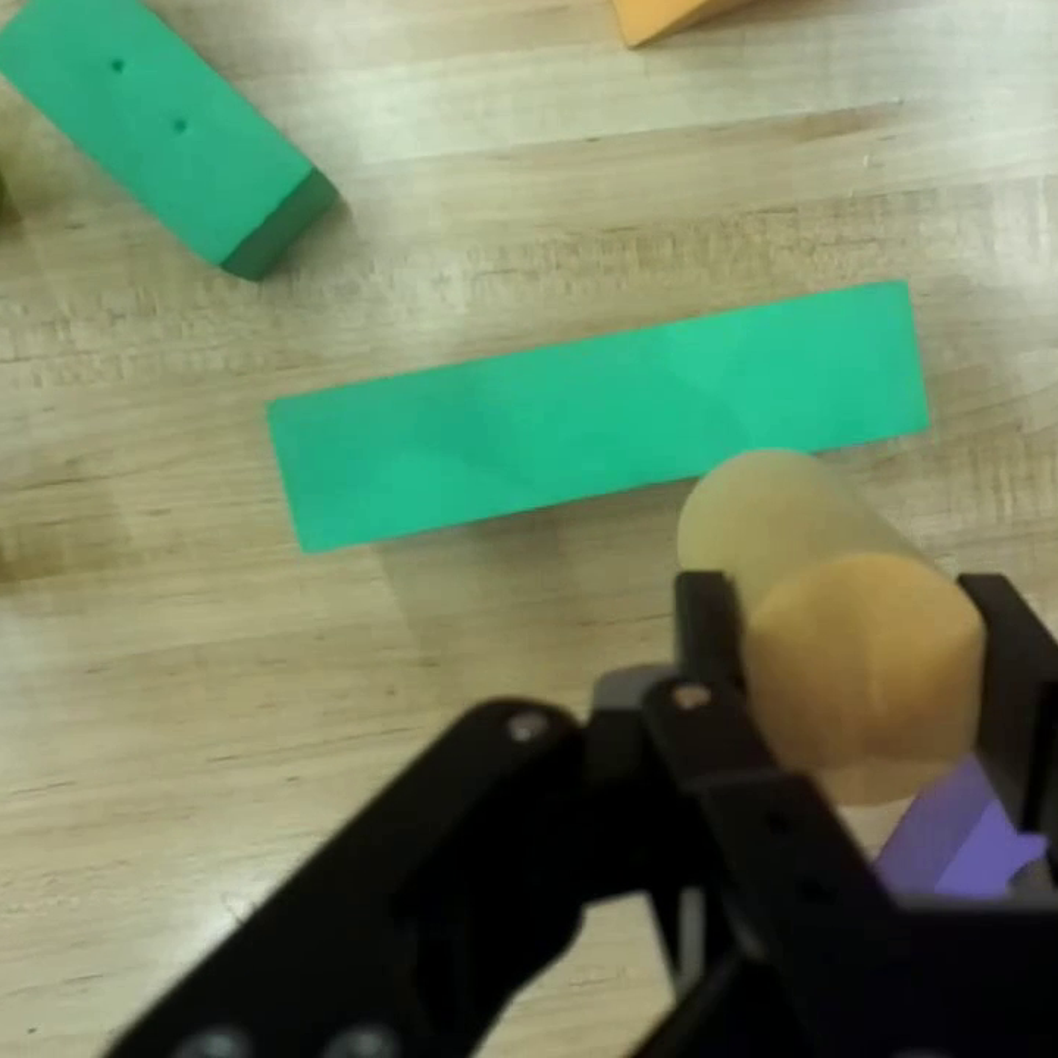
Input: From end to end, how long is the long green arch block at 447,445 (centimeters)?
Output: 15.0
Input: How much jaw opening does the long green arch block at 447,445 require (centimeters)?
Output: 3.5
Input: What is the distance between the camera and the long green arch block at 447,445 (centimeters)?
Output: 24.7
